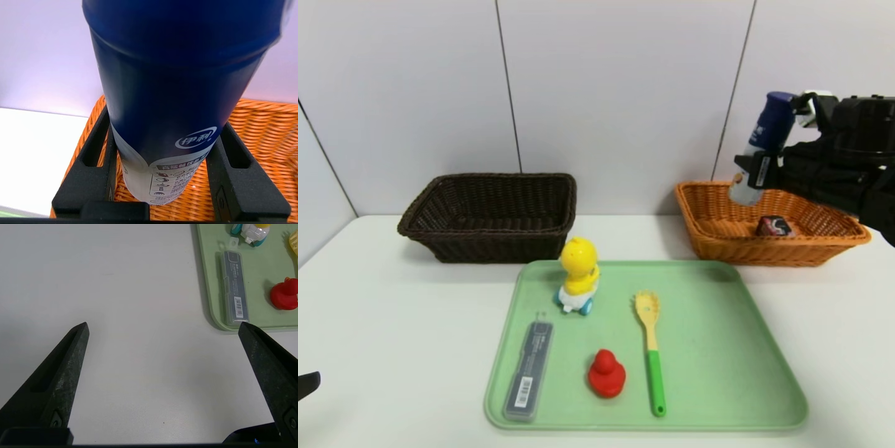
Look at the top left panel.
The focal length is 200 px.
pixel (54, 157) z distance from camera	12.7 inches.
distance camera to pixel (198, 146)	4.4 inches.
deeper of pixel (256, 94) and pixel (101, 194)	Pixel (256, 94).
